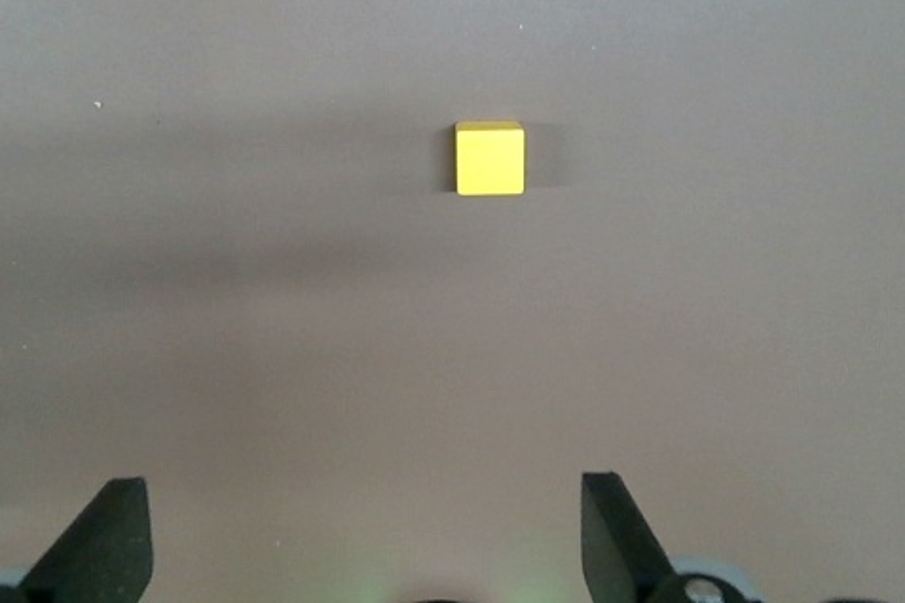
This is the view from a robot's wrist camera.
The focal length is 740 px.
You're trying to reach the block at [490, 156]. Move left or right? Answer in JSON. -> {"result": "right"}
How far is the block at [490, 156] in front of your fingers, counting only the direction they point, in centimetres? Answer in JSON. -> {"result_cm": 39.9}
